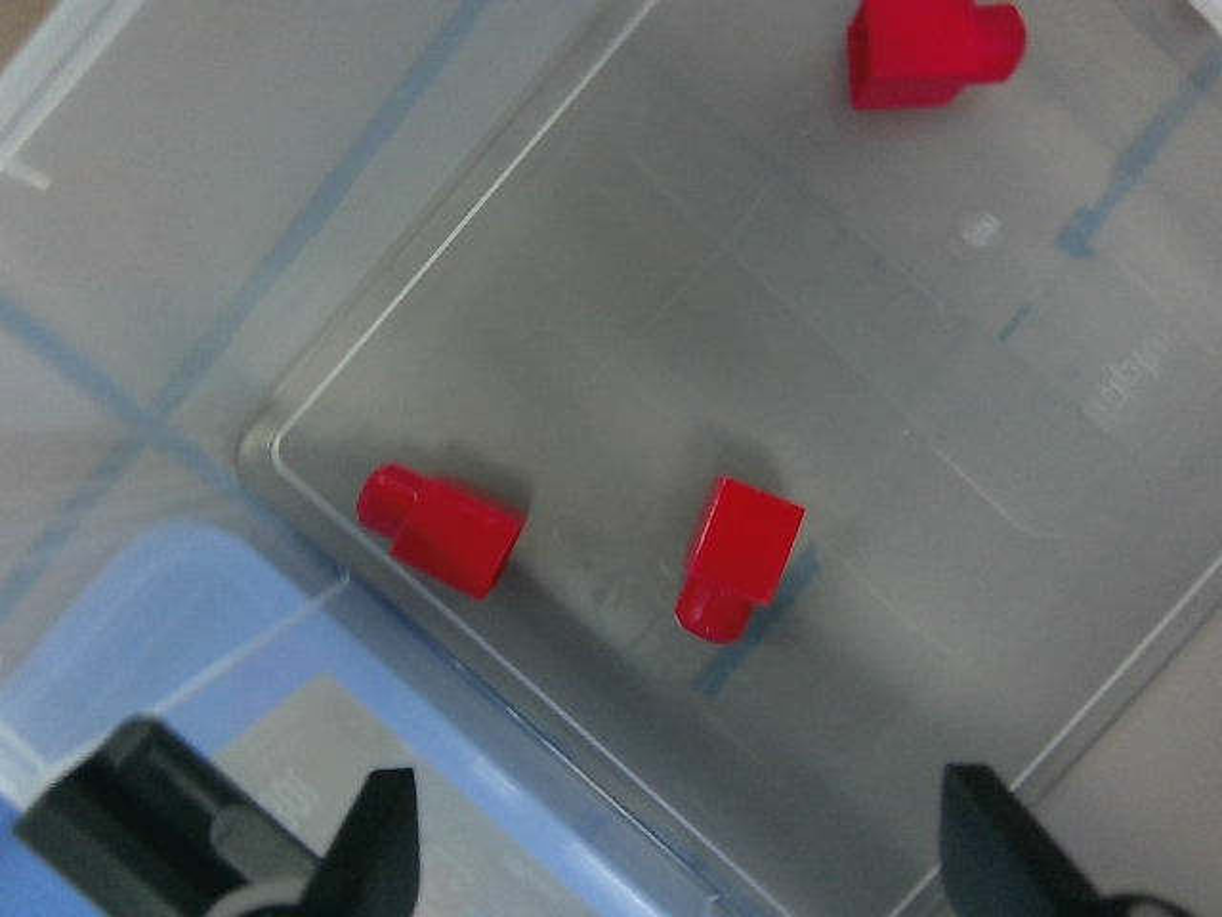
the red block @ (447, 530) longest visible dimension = 2.3in
